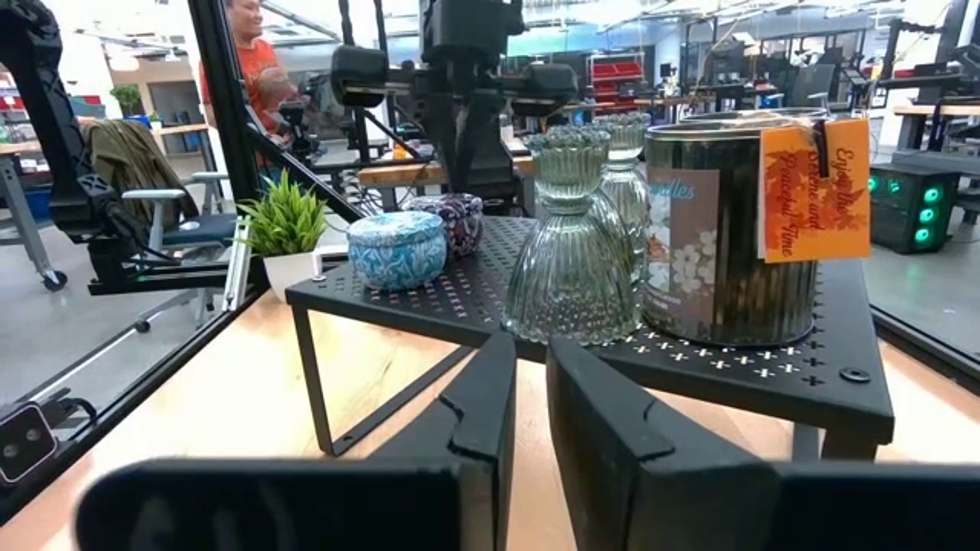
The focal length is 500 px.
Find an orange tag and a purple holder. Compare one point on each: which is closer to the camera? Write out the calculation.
Orange tag: at (815, 208), depth ≈ 18.1 cm
Purple holder: at (457, 207), depth ≈ 34.7 cm
Depths: 18.1 < 34.7
Closer to the camera: orange tag
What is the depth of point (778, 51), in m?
3.33
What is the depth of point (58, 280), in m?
3.32
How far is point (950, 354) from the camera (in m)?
0.44
